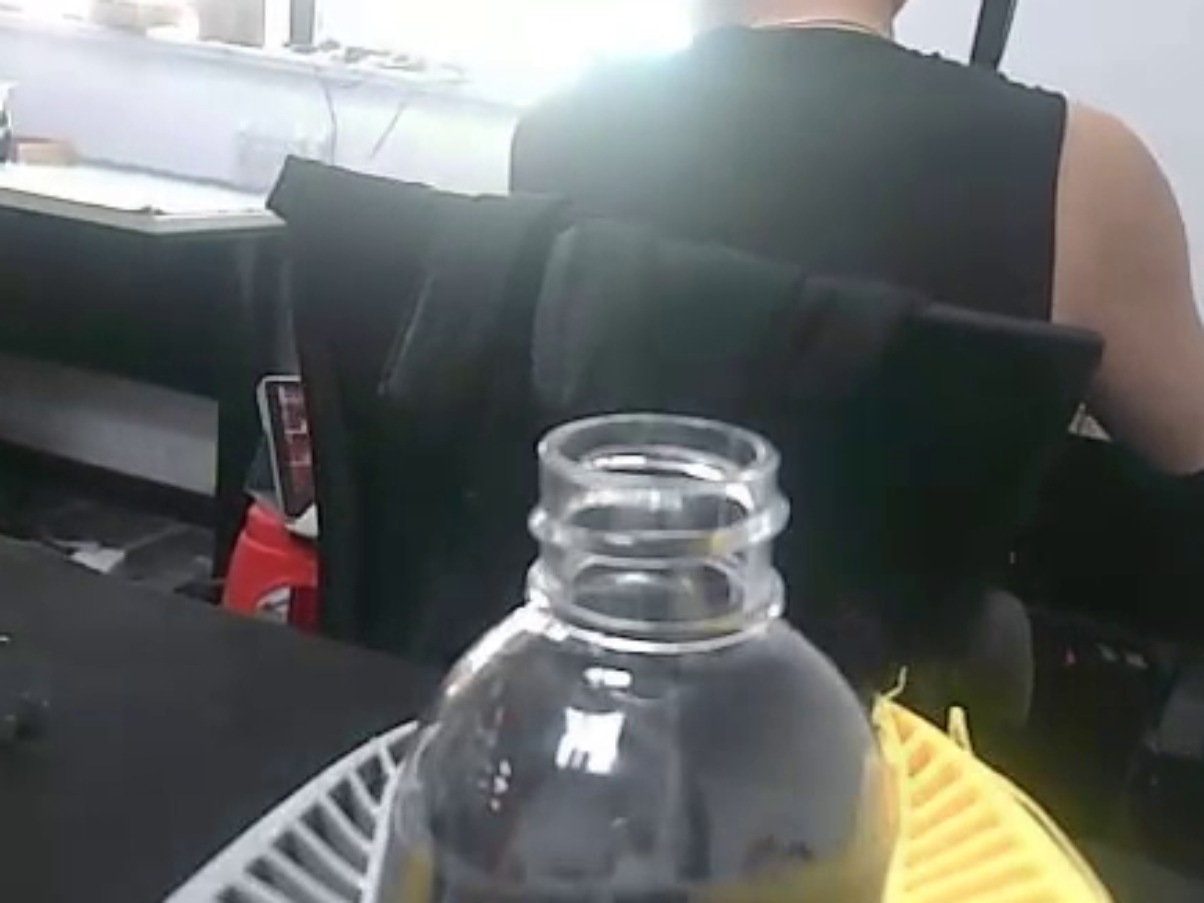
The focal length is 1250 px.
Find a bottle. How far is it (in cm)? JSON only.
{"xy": [644, 818], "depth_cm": 9.6}
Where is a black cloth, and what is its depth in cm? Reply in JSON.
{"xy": [26, 738], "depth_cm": 42.3}
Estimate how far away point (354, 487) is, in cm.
85.0
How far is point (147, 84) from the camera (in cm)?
212.3
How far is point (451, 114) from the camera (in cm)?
203.1
